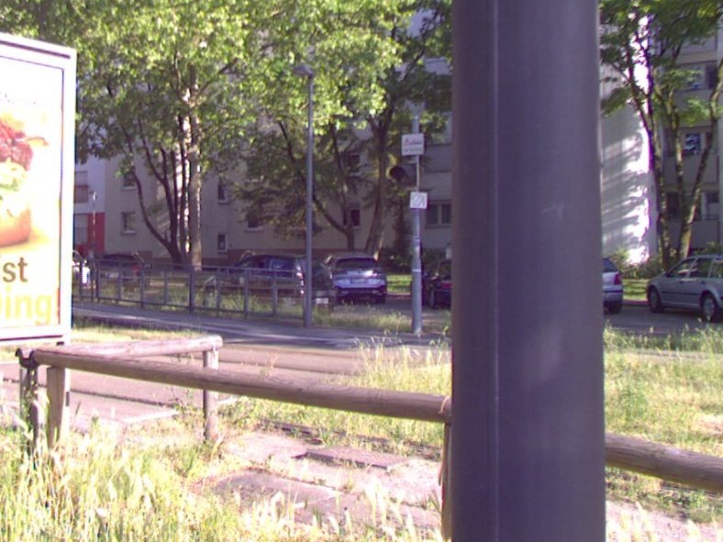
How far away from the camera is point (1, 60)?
5.52 metres

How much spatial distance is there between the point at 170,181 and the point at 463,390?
141 feet

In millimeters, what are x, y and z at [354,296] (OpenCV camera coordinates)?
(-220, 545, 20644)

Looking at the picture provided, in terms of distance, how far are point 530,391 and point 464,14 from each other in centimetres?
702

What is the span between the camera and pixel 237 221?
5296 cm

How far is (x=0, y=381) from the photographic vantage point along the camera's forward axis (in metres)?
9.37

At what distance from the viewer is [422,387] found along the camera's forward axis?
915 cm

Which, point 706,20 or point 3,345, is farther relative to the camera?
point 706,20

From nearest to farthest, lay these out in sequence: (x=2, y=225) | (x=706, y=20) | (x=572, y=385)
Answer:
(x=2, y=225) < (x=572, y=385) < (x=706, y=20)

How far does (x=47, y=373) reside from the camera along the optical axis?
9.87 metres

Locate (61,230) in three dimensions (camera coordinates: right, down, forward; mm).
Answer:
(-2006, -259, 5893)

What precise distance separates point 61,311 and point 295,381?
4.26 meters

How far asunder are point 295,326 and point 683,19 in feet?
65.5

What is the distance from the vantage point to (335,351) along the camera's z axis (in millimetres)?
13261

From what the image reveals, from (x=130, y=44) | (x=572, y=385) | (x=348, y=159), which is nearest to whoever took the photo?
(x=572, y=385)

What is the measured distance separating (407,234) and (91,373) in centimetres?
3683

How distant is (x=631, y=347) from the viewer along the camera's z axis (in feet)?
46.2

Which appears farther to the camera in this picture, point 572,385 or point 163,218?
point 163,218

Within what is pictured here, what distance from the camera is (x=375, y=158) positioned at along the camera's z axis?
43.4 m

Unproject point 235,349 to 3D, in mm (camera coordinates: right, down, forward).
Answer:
(-1873, 1143, 13477)

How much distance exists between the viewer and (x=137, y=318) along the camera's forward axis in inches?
677

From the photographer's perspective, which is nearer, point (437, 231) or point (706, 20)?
point (706, 20)

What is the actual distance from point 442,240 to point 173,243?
13.6 metres
